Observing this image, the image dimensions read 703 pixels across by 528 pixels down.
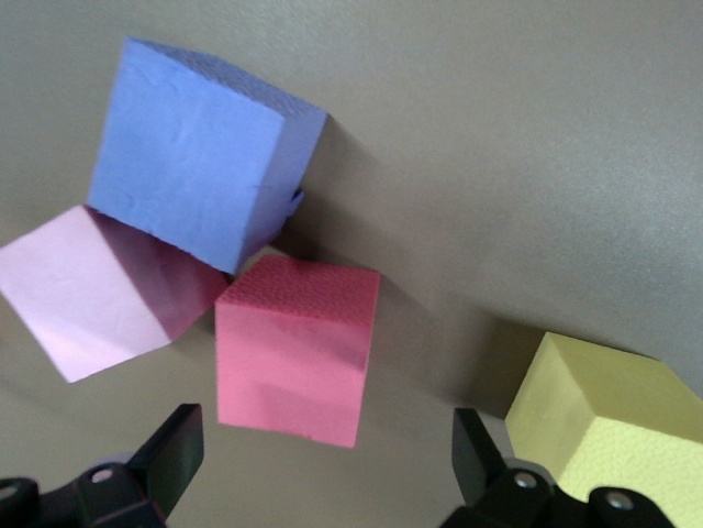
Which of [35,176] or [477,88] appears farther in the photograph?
[35,176]

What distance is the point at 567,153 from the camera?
18.3cm

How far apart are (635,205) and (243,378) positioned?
7.30 inches

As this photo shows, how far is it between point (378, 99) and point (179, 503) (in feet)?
0.960

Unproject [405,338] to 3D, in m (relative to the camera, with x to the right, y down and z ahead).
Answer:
(0.027, 0.037, 0.225)

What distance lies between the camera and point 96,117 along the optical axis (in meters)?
0.206

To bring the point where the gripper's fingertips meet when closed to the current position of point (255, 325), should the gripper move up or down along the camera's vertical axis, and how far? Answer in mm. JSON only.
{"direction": "up", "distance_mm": 41}

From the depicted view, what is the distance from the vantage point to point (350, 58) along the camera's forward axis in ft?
0.596

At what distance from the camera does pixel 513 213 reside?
195 mm

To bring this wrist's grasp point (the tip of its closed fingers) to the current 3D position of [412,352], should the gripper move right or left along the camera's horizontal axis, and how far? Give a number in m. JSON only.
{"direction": "right", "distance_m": 0.041}

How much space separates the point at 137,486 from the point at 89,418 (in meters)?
0.222

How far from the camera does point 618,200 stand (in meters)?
0.187

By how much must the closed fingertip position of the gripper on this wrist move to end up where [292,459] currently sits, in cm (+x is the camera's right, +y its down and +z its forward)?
(-2.9, 5.7, 10.1)

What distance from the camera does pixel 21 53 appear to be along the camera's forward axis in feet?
0.656

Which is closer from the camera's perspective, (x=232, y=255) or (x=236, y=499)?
(x=232, y=255)

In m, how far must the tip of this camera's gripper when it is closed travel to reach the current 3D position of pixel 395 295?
0.079

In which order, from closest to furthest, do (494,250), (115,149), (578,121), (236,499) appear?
(115,149)
(578,121)
(494,250)
(236,499)

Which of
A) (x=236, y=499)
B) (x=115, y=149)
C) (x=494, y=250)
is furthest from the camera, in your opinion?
(x=236, y=499)

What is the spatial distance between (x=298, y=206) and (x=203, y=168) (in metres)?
0.067

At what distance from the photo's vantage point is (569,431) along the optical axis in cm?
16.9

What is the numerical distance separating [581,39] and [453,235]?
0.094m

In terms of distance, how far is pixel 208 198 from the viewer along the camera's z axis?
14.8 cm

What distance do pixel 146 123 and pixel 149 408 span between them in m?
0.195

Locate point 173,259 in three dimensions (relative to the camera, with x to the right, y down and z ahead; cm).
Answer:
(-8.3, -0.4, 19.3)

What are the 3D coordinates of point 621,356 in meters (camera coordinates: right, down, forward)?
(0.130, 0.043, 0.205)

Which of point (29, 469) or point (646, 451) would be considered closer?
point (646, 451)

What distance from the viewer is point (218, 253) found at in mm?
155
